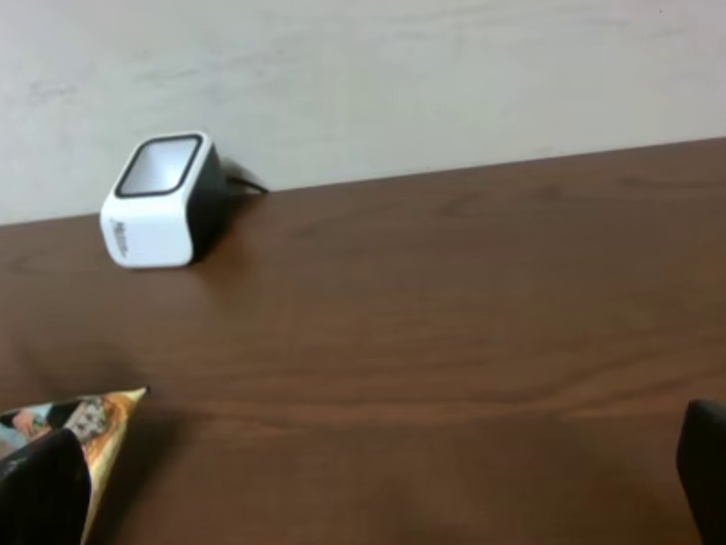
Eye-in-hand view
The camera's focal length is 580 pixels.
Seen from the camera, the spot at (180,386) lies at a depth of 387 mm.
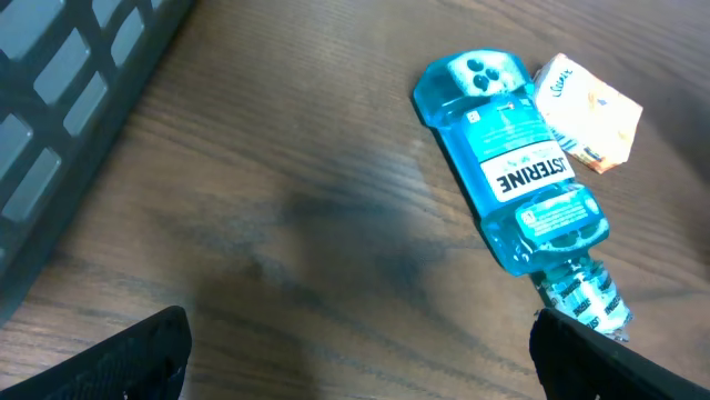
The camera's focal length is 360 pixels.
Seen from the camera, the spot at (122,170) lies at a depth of 186 mm.
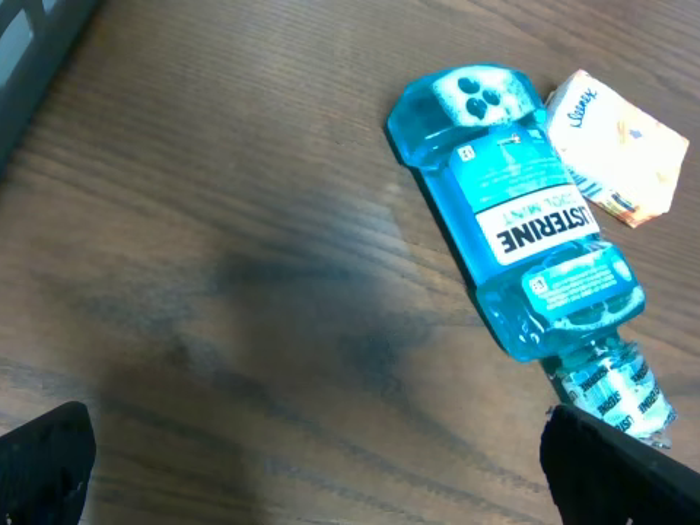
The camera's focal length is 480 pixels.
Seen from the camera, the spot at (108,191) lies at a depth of 192 mm.
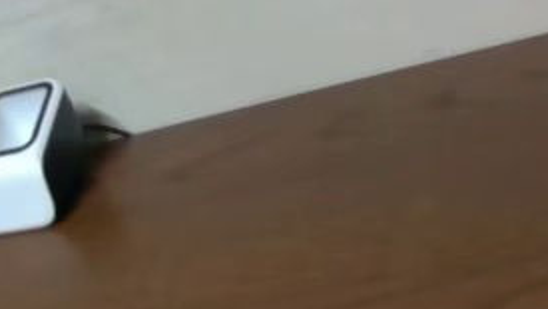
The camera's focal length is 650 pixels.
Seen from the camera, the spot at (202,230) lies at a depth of 452 mm.
